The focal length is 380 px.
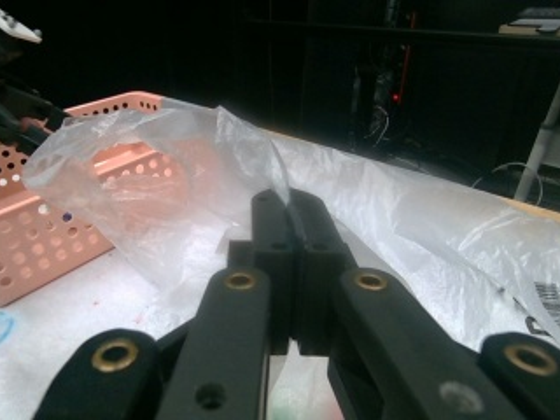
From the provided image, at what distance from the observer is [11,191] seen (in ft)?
1.415

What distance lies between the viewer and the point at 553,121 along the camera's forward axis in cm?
137.0

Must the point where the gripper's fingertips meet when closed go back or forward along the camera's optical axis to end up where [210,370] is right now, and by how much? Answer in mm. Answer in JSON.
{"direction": "back", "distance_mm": 61}

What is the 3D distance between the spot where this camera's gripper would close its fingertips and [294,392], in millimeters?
147

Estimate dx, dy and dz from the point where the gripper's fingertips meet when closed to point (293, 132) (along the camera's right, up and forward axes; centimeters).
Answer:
(5.2, 33.7, 151.3)

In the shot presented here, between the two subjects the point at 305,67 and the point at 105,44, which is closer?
the point at 105,44

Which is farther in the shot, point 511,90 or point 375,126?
point 375,126

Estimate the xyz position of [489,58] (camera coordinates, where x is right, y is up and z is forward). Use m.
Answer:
(0.804, 0.585, 1.520)

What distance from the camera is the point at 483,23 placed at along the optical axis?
1615 mm

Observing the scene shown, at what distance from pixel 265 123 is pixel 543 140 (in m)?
1.026

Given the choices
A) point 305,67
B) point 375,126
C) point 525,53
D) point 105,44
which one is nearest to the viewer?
point 525,53

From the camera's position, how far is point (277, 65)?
1.497 metres

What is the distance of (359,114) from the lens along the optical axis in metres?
1.915

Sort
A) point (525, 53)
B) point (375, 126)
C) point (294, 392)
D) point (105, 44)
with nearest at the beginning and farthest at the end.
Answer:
point (294, 392), point (525, 53), point (105, 44), point (375, 126)

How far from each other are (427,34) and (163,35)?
894 mm

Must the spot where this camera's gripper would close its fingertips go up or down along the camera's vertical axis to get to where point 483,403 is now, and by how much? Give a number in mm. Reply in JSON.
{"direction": "down", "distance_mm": 17}

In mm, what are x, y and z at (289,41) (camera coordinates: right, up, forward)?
(34, 636, 1434)

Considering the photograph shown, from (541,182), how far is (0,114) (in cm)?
173.8

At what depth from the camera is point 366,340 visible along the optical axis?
6.2 centimetres

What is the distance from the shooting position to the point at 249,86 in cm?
154.0

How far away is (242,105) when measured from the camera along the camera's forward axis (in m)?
1.576

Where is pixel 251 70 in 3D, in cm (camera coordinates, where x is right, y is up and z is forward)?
(-11.7, 55.5, 151.0)

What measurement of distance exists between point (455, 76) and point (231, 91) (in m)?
0.953

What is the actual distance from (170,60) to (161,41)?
7.9 cm

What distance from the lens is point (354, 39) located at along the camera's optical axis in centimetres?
112.4

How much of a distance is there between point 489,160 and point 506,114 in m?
0.198
